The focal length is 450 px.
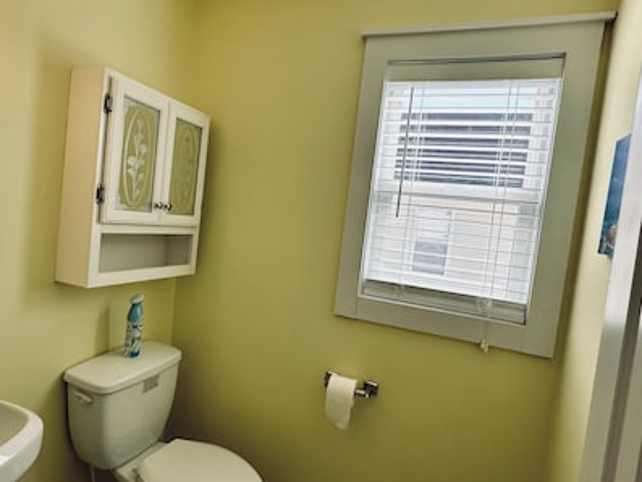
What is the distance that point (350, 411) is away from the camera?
172 cm

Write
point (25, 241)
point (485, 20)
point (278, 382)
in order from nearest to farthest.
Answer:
point (25, 241), point (485, 20), point (278, 382)

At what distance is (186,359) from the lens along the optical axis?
2.01 m

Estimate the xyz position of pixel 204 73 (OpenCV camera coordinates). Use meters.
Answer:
(-0.53, -0.75, 1.96)

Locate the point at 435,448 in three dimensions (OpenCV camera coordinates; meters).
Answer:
(0.41, 0.76, 1.69)

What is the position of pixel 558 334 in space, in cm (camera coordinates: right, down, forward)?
(77, 31, 154)

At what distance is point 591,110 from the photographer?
4.90 feet

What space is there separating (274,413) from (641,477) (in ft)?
5.05

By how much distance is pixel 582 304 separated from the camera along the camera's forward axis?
4.57ft

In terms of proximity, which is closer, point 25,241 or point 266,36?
point 25,241

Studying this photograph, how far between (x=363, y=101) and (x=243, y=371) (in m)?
1.23

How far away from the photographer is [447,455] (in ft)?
5.49

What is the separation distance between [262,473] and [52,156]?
1.53 m

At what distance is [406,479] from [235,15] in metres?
2.01

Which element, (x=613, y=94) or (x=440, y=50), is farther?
(x=440, y=50)

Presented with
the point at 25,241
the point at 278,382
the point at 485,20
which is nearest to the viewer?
the point at 25,241

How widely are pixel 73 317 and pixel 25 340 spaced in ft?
0.62

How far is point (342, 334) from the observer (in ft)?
5.86

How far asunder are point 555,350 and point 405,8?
51.3 inches

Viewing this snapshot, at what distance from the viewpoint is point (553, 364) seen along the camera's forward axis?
1557mm

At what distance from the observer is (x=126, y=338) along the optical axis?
1.73m

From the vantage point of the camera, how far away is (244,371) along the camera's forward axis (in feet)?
6.31
